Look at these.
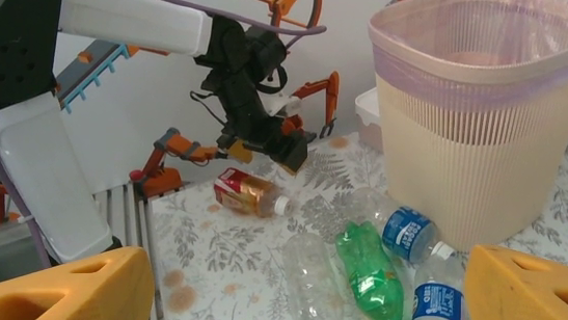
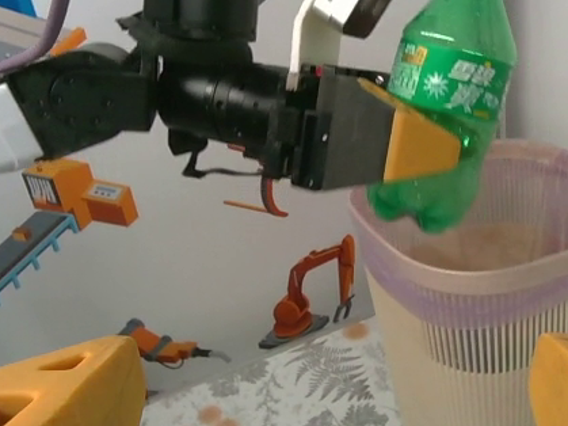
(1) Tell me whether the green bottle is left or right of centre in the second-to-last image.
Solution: right
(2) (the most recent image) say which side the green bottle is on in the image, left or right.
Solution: right
